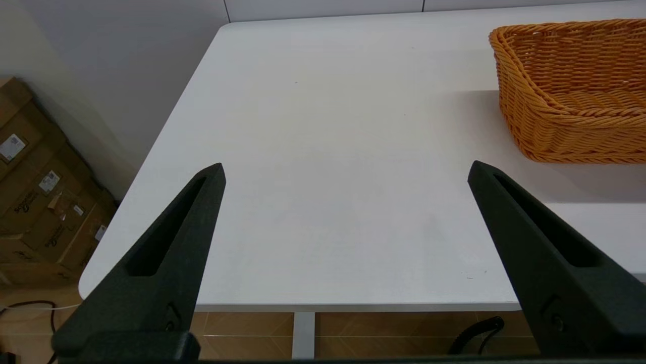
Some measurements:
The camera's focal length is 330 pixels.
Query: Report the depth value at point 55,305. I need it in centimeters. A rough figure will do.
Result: ~105 centimeters
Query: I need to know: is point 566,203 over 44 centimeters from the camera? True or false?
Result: false
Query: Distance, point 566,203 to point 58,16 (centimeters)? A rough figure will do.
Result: ~100 centimeters
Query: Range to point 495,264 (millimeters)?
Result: ~294 millimeters
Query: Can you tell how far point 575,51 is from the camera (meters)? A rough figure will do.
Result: ~0.44 meters
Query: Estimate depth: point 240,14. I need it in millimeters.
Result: ~683 millimeters
